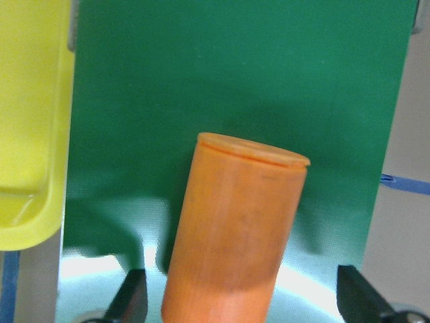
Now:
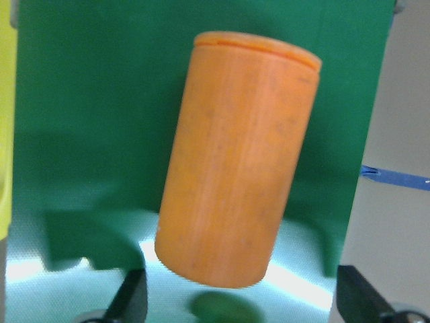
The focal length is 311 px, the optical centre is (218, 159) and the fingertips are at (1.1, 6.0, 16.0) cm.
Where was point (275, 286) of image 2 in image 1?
[285, 287]
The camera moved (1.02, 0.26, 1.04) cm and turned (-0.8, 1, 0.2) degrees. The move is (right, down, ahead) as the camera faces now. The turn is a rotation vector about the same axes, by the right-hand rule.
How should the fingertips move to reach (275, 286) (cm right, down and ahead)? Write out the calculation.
Same point in image 1: (285, 287)
Lens distortion: small
With the camera's turn undone = (285, 287) rotated by (0.8, -1, -0.2) degrees = (279, 281)
Parallax in y = 281 - 286 = -5 px, too small to triangulate
Depth by eye ~ 15.1 cm
Right of the camera = (x - centre x) * depth / focal length = (275 - 218) * 15.1 / 311 = 2.8 cm
Down from the camera = (y - centre y) * depth / focal length = (286 - 159) * 15.1 / 311 = 6.2 cm
From the fingertips = (right, down, depth) - fingertips = (2.8, 6.2, 15.1) - (1.1, 6.0, 16.0) = (1.7, 0.2, -0.9) cm
Between the fingers? yes
